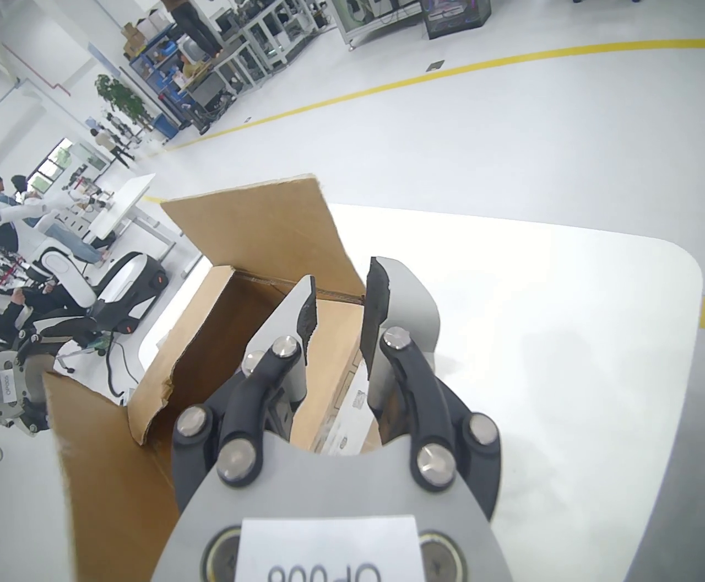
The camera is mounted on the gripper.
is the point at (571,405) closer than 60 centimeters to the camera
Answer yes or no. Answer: yes
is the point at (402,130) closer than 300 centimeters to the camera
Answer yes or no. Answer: yes
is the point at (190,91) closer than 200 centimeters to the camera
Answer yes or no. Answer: no
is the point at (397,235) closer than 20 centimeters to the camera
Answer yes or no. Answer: no
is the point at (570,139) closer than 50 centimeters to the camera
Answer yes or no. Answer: no
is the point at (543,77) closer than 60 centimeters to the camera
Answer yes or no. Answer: no
